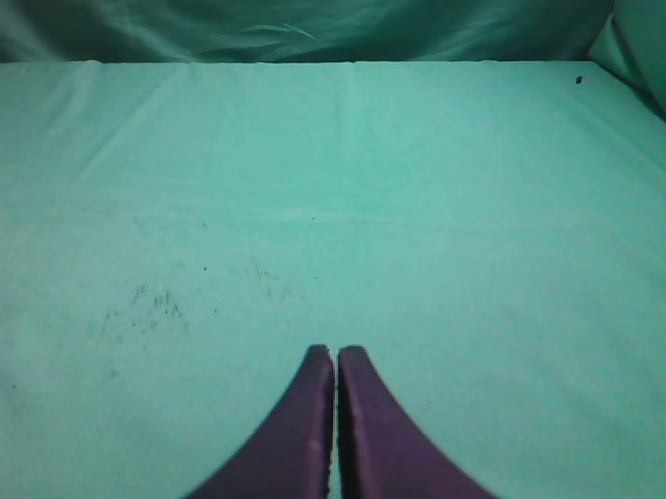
(1) Where along the depth axis is the spot at (283, 326), counting from the camera? Give it in mm.
Solution: The spot at (283, 326) sits about 313 mm away.
(2) Can you see the table? True or false?
Solution: true
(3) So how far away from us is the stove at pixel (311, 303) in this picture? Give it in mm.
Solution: The camera can't see the stove from here.
